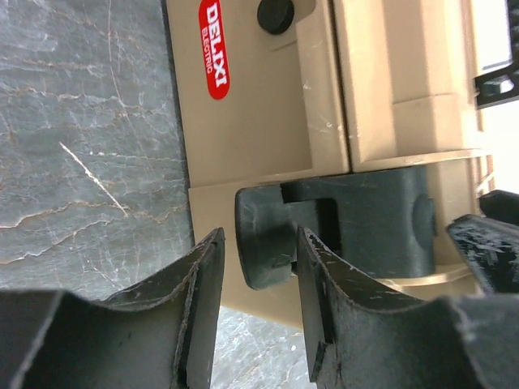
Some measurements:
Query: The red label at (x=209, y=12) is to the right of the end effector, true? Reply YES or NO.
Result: NO
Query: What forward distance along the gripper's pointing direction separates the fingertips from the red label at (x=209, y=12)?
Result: around 177 millimetres
